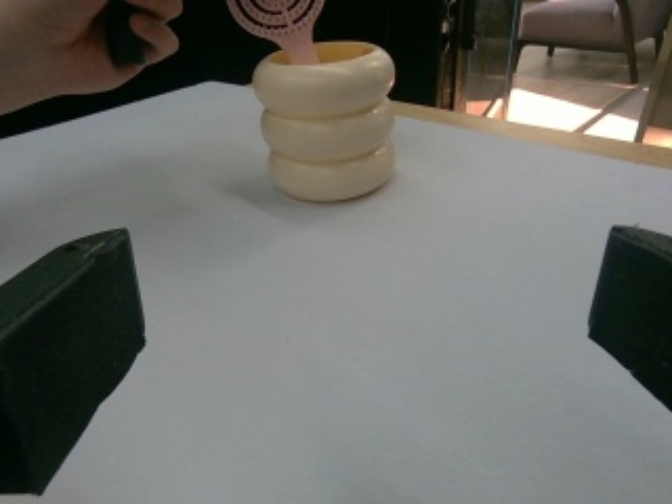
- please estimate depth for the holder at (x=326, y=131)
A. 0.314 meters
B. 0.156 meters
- A.
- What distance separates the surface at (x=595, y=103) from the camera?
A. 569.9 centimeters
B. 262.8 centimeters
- B.
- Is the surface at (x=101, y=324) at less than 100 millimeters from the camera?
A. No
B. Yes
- B.
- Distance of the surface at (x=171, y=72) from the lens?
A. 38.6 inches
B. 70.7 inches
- A.
